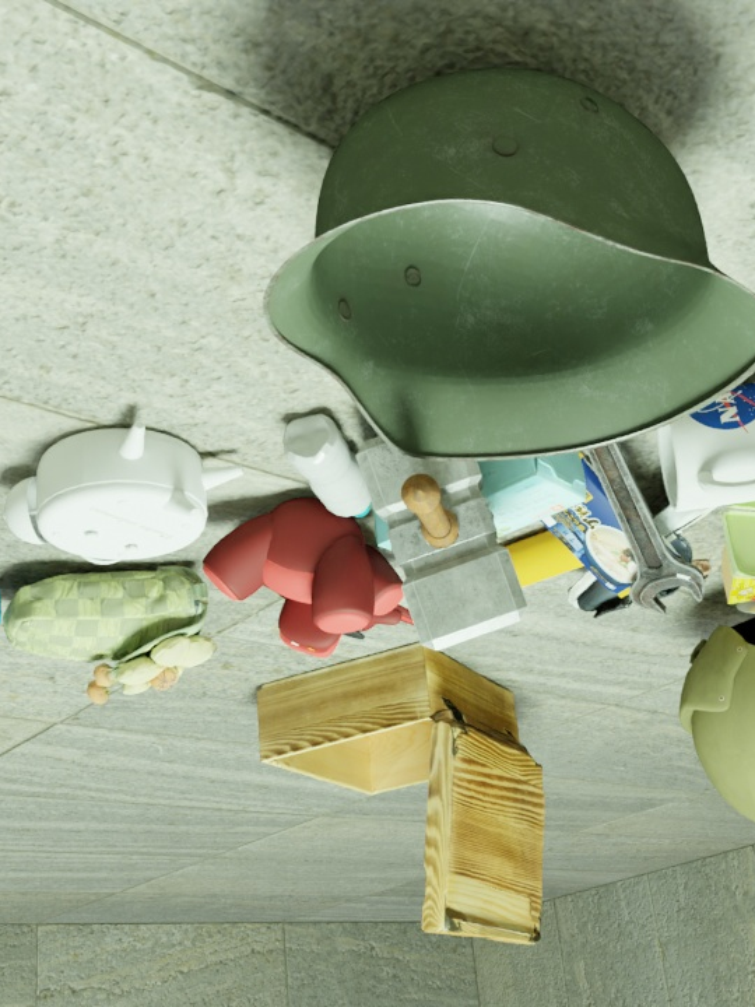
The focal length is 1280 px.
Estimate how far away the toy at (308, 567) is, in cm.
113.1
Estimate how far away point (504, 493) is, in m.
1.054
